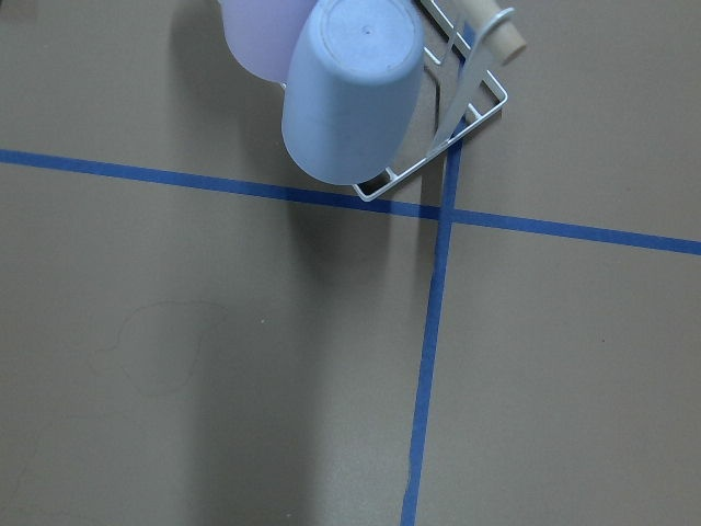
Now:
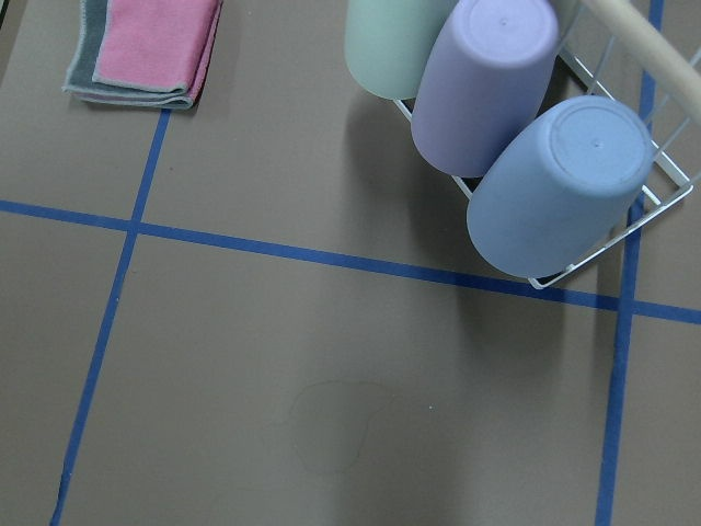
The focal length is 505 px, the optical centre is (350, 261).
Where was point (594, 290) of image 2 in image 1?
[418, 201]
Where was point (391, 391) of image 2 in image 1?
[223, 308]
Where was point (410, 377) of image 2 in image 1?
[242, 293]
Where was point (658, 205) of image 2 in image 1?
[478, 118]
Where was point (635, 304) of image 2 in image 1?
[455, 212]
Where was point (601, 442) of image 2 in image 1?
[422, 342]
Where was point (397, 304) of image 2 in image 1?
[228, 221]
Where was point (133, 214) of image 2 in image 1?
out of view
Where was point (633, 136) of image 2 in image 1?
[403, 24]
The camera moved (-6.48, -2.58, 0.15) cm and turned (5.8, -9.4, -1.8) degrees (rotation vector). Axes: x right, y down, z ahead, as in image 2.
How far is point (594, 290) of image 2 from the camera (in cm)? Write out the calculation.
In image 1: (418, 201)
Lens distortion: small
Without the rotation = (418, 201) rotated by (-5.8, 9.4, 1.8) degrees = (505, 255)
Disparity in x = 505 - 594 = -89 px
Pixels from centre = 505 - 350 = 155 px
Depth = (focal length · move right - pixels from centre · move ahead) / disparity = (505 · (-6.48) - 155 · 0.15) / (-89) = (-3272.4 - 23.25) / (-89) = -3295.65 / (-89) = 37.0 cm
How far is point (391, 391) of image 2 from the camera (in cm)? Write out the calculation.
In image 1: (223, 308)
Lens distortion: small
Without the rotation = (223, 308) rotated by (-5.8, 9.4, 1.8) degrees = (305, 356)
Disparity in x = 305 - 391 = -86 px
Pixels from centre = 305 - 350 = -45 px
Depth = (focal length · move right - pixels from centre · move ahead) / disparity = (505 · (-6.48) - (-45) · 0.15) / (-86) = (-3272.4 - (-6.75)) / (-86) = -3265.65 / (-86) = 38.0 cm
